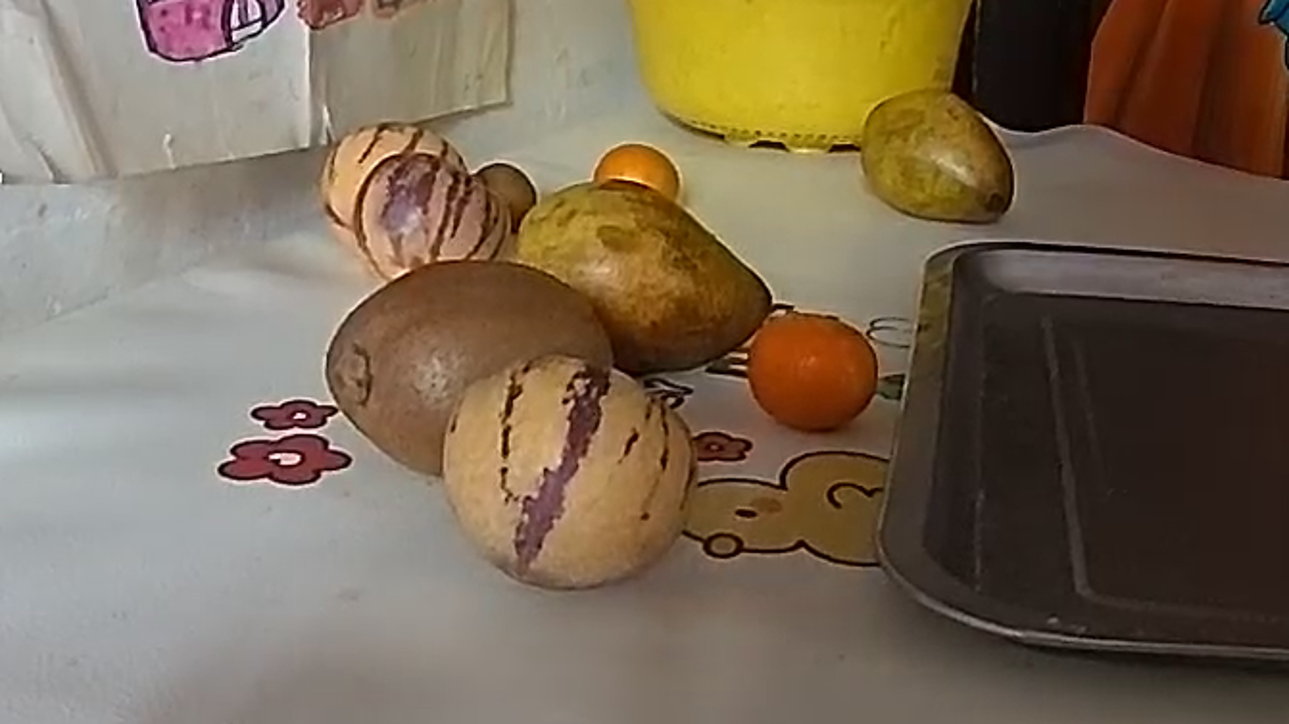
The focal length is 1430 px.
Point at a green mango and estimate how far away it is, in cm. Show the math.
Location: (644, 267)
Edges: (559, 191), (723, 355)
Size in pixels = sqrt((723 - 559)^2 + (355 - 191)^2) = 232 px
Actual size ≈ 6.3 cm
Depth = focal length * actual size / size in pixels = 1430 * 6.3 / 232 = 38.8 cm
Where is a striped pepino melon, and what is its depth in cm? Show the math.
Location: (567, 469)
Edges: (445, 447), (686, 502)
Size in pixels = sqrt((686 - 445)^2 + (502 - 447)^2) = 247 px
Actual size ≈ 4.6 cm
Depth = focal length * actual size / size in pixels = 1430 * 4.6 / 247 = 26.6 cm
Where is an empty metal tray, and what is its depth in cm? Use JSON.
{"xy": [1288, 456], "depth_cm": 33.6}
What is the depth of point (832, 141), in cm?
68.4
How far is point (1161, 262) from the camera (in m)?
0.465
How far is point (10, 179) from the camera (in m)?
0.377
